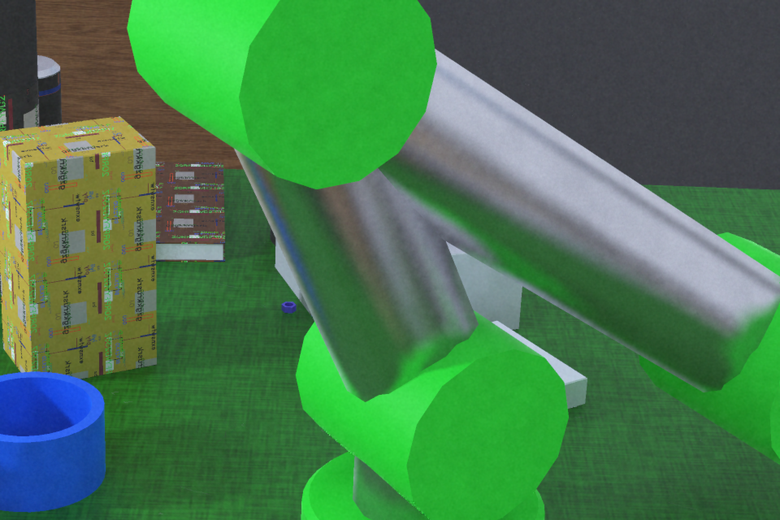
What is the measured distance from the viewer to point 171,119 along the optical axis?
8.925 ft

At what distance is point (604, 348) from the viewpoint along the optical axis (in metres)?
1.36

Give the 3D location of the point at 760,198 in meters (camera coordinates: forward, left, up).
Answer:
(1.649, -0.329, 0.055)

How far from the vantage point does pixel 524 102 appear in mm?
3900

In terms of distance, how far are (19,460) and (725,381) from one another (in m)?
0.42

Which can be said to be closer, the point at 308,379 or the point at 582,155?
the point at 582,155

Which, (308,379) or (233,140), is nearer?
(233,140)

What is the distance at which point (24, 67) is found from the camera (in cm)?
134.8

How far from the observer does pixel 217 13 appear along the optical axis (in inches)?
34.12

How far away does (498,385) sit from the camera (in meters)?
1.00

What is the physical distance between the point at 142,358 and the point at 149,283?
5.7 cm

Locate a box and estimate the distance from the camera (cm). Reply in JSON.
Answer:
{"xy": [78, 248], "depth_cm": 123.6}

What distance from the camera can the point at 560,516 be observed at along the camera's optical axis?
1.14 meters

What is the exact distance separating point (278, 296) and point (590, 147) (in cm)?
231.7

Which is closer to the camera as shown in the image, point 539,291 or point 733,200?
point 539,291

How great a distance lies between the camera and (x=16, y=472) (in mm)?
1106

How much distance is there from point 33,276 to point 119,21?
1.48 meters

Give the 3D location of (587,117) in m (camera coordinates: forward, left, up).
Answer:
(3.832, -0.407, 0.295)
